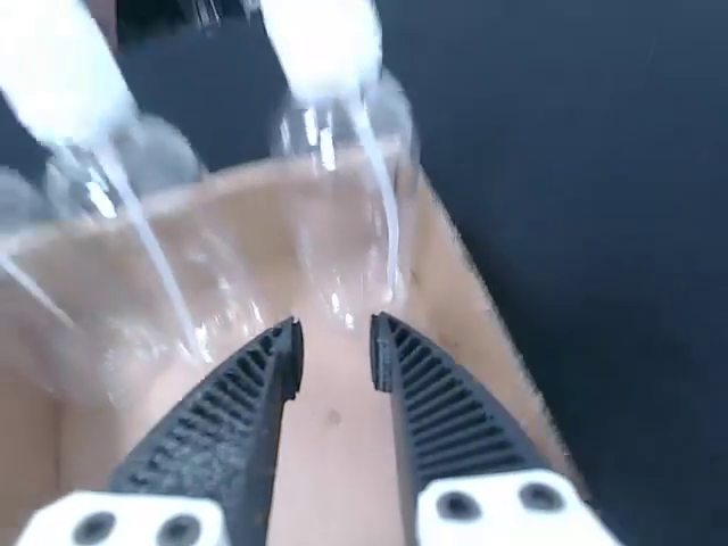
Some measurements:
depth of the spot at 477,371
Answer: 16.9 cm.
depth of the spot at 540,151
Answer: 25.1 cm.
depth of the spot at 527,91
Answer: 27.4 cm.
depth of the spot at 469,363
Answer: 17.4 cm.
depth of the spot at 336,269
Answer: 20.7 cm.
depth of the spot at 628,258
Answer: 21.7 cm.
